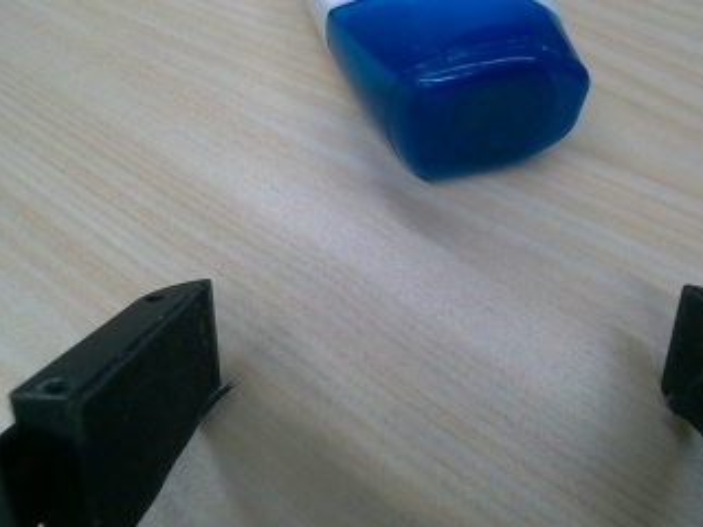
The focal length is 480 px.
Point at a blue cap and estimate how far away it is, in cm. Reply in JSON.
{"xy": [460, 84], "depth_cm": 9.5}
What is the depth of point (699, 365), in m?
0.075
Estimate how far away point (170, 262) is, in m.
0.110
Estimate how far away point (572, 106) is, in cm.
10.6
